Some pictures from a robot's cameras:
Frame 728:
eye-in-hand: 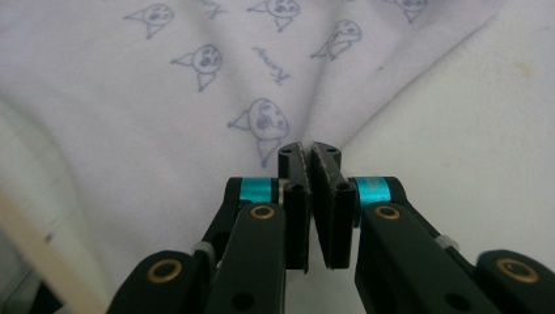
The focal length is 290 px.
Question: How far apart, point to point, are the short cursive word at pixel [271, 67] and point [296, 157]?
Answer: 7.5 cm

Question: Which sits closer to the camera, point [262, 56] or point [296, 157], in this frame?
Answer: point [296, 157]

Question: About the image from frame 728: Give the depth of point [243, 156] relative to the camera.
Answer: 10.8 cm

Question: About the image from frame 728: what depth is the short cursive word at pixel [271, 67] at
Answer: 14.8 cm

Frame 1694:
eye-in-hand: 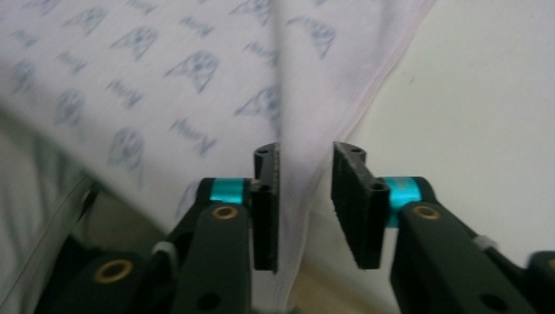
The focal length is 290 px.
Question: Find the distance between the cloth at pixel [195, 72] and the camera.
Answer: 16.0 cm

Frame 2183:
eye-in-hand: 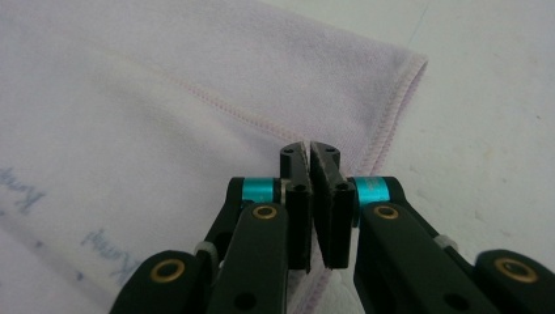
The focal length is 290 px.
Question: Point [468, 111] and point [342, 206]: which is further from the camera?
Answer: point [468, 111]

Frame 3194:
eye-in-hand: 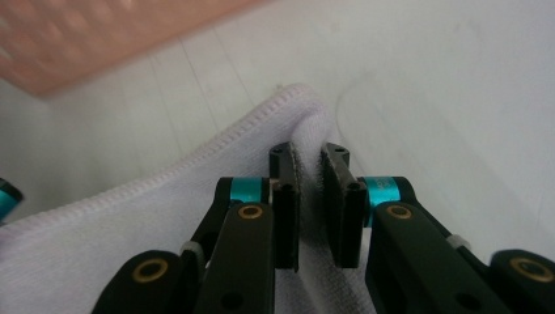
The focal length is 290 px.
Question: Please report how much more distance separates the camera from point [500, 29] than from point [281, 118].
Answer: 4.7 cm

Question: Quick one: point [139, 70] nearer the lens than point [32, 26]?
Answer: no

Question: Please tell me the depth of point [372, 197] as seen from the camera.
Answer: 7.8 cm

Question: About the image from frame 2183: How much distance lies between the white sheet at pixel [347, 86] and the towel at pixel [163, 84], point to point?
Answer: 10.0 cm

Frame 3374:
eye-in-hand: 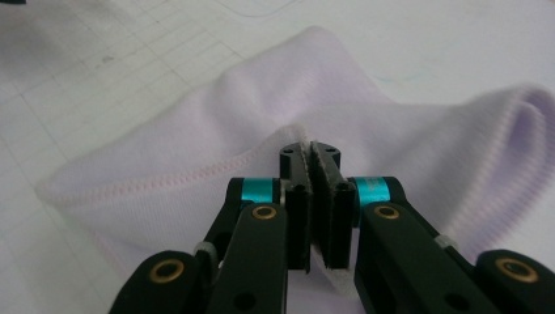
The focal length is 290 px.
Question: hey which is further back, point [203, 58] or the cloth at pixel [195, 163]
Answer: point [203, 58]

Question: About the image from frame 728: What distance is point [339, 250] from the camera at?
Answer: 7.6 cm

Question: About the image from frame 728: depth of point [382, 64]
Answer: 12.7 cm

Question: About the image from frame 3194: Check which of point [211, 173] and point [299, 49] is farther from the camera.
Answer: point [299, 49]

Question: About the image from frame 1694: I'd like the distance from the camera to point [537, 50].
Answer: 14.2 cm

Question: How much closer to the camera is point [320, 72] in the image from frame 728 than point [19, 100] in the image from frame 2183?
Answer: 2.5 cm

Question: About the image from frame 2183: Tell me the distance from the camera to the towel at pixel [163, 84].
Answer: 15.6 cm

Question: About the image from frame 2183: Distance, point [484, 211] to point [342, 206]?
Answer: 8.2 cm

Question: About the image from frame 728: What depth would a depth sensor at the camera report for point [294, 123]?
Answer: 11.5 cm

